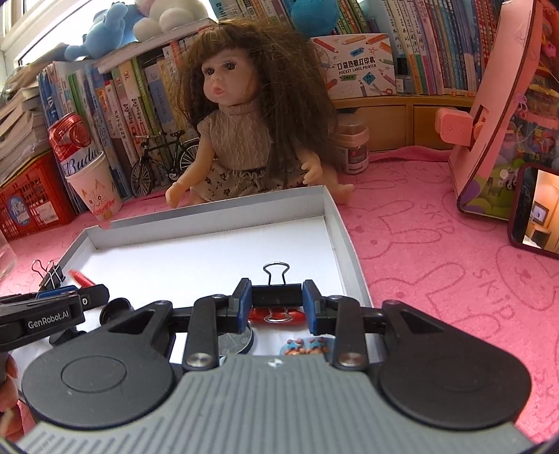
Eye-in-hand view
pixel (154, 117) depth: 38.0 centimeters
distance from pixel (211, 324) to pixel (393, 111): 37.7 centimeters
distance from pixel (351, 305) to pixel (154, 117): 42.7 centimeters
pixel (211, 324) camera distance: 7.4 centimeters
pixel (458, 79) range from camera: 32.7 centimeters
